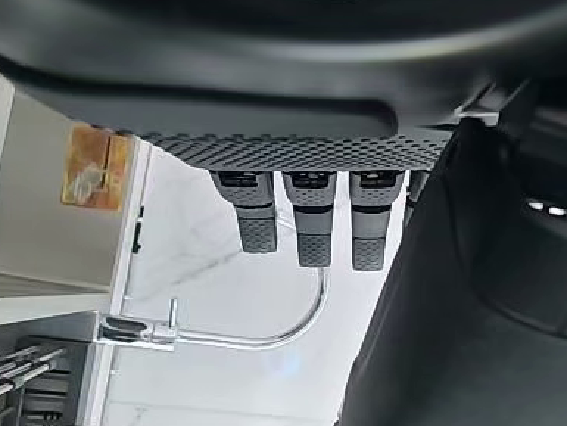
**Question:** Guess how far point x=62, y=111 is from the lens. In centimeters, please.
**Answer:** 7.2

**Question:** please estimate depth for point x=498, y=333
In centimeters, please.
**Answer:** 5.3

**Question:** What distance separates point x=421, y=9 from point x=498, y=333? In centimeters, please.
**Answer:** 4.0

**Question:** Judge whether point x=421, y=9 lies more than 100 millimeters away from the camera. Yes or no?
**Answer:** No.

